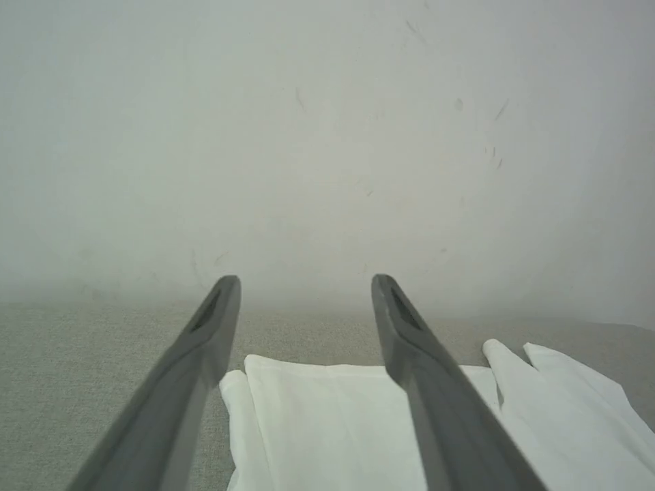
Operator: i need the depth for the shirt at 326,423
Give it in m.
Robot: Approx. 0.292 metres
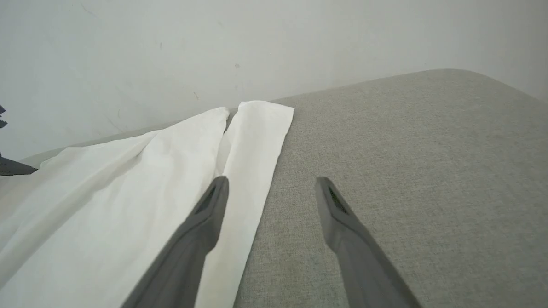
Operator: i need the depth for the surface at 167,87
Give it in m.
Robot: Approx. 0.558 metres
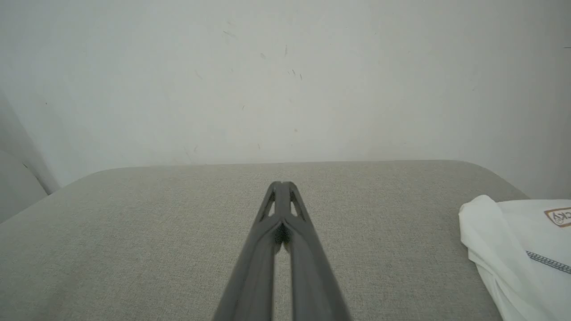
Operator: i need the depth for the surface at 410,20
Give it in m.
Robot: Approx. 0.492 metres
